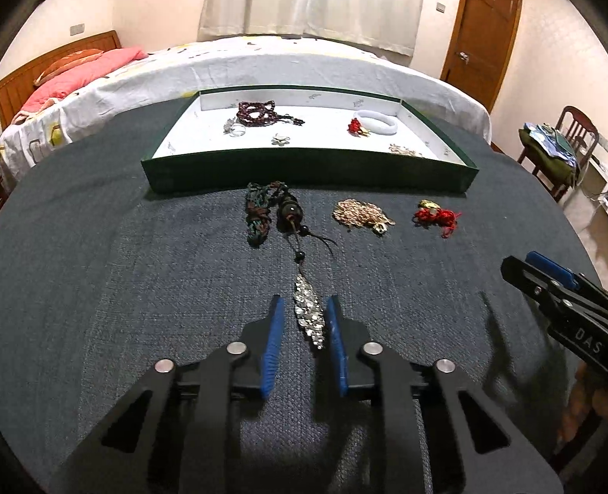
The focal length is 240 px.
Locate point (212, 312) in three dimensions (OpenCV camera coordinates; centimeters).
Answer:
(-5.1, 3.6, 12.3)

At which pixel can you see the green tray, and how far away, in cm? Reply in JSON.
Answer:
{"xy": [309, 171], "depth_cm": 18.5}

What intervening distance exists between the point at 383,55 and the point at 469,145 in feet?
5.612

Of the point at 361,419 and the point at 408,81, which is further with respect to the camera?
the point at 408,81

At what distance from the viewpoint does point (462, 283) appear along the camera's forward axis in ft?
0.488

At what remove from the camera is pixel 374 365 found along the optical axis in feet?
0.231

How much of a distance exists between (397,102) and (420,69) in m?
1.928

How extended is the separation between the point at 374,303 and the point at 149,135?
0.328 meters

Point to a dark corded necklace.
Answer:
(290, 217)

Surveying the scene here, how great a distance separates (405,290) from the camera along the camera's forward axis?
143 mm

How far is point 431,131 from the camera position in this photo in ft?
0.879

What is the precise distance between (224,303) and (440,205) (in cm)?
20.7

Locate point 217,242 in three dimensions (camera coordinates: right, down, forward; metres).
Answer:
(-0.058, -0.003, 0.152)

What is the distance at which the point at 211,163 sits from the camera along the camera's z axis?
0.164 meters

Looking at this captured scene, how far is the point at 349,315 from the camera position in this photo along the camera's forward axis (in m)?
0.130

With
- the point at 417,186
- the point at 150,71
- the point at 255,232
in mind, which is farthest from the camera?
the point at 150,71

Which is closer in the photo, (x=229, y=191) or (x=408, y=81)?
(x=229, y=191)

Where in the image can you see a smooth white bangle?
(376, 122)

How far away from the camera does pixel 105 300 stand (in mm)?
114

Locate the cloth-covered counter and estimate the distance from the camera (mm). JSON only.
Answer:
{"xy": [111, 265], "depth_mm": 130}

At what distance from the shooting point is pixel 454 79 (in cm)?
145.8
